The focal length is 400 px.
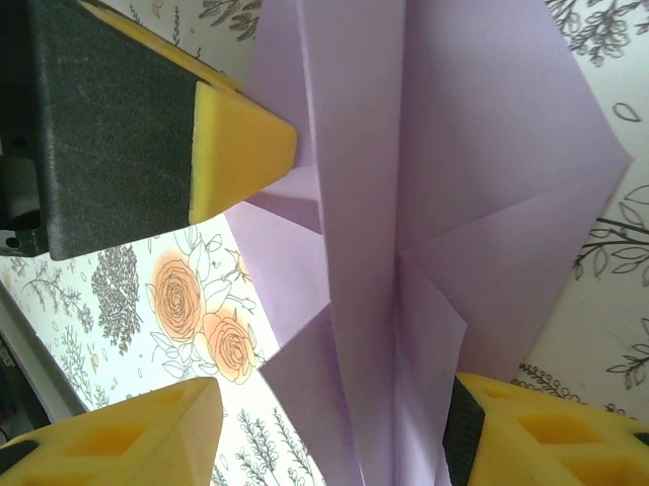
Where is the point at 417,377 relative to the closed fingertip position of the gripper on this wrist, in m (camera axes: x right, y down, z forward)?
(0.022, 0.000, 0.010)

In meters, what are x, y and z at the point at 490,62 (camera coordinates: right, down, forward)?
(0.041, -0.045, 0.098)

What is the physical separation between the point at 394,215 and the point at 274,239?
0.053 m

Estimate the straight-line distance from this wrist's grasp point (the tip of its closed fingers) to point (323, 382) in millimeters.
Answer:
6

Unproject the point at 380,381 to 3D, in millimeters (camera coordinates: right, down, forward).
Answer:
(15, 38, 109)

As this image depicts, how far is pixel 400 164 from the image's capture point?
0.114 metres

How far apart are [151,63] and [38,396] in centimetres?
31.3

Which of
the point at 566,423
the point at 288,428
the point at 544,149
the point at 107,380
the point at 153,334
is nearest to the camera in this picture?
the point at 566,423

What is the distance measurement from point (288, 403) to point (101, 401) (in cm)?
20.0

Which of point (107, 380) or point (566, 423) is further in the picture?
point (107, 380)

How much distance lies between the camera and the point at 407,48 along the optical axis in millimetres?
111

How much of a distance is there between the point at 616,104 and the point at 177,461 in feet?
0.363

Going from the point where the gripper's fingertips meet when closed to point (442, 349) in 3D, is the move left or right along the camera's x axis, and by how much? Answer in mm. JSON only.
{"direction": "right", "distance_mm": 27}

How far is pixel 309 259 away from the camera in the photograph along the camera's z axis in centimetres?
13.4

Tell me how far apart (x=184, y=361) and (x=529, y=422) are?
0.154 m

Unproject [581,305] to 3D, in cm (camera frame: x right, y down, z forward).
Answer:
(5.7, 1.4, 8.8)

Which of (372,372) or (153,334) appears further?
(153,334)

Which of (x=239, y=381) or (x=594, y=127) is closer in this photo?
(x=594, y=127)

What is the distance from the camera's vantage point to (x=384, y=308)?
10.7 cm

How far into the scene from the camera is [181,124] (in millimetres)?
91

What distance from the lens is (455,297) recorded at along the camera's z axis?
105 millimetres

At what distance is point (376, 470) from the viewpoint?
11.2 centimetres

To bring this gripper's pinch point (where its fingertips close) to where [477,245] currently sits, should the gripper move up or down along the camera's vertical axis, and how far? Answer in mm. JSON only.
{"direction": "up", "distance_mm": 35}

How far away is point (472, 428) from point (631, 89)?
7.7 cm

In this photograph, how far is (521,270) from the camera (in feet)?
0.313

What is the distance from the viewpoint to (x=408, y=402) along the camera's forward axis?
0.353 feet

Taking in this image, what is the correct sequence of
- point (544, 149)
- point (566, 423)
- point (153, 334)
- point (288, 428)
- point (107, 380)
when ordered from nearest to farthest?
point (566, 423) < point (544, 149) < point (288, 428) < point (153, 334) < point (107, 380)
